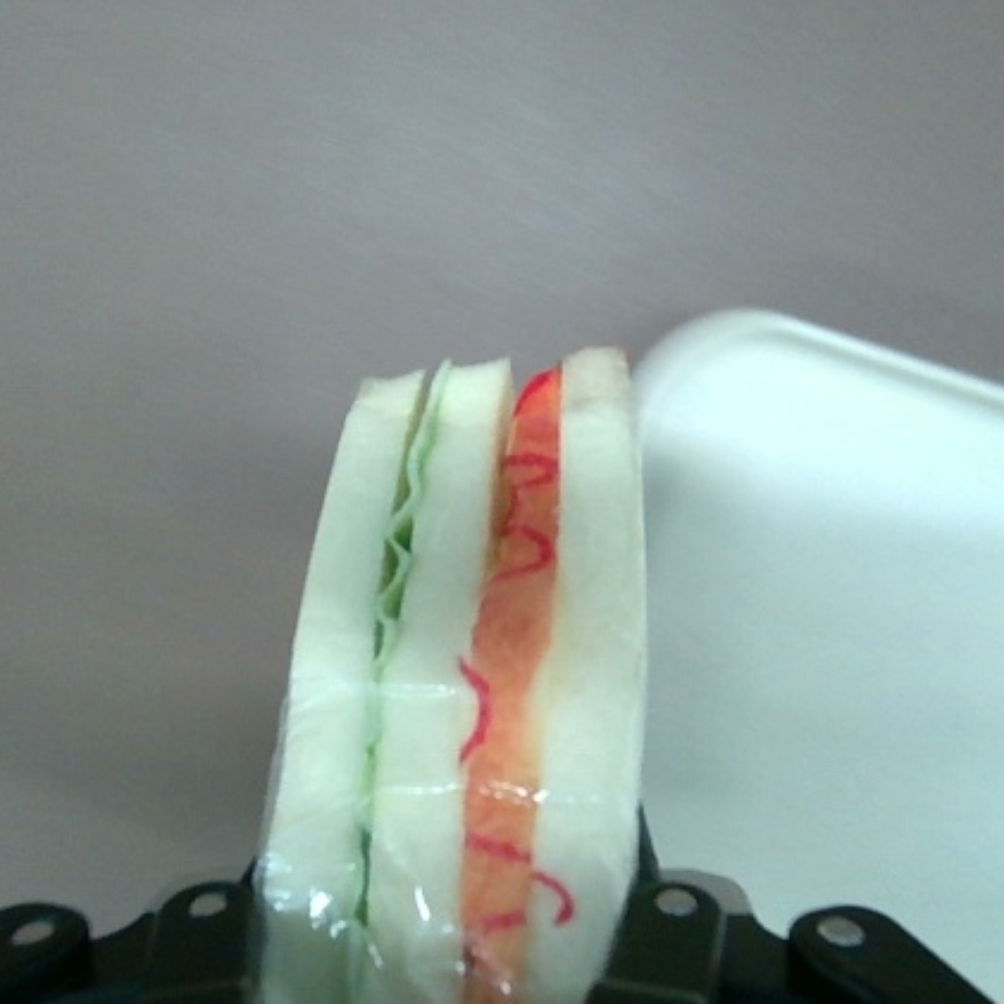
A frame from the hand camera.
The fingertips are 4 inches off the table.
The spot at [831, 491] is 0 inches above the table.
